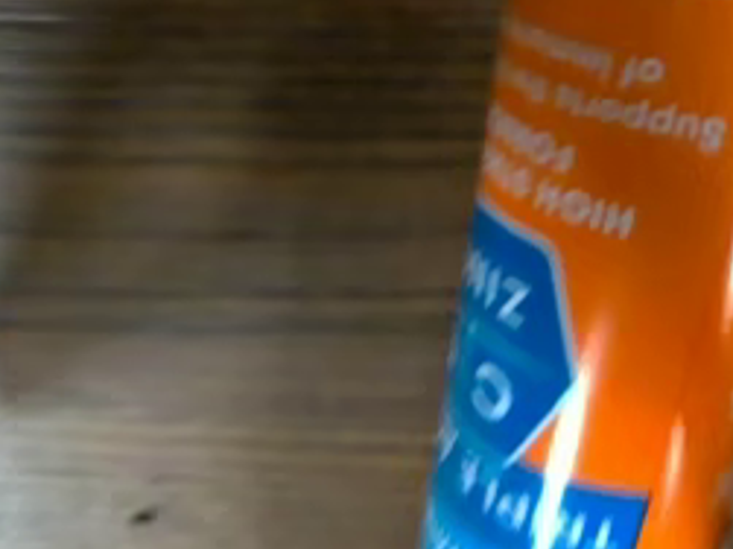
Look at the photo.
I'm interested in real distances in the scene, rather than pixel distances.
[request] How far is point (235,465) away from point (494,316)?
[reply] roughly 2.1 inches
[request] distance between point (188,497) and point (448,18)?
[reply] roughly 2.6 inches
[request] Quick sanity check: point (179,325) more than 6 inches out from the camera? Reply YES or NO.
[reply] NO
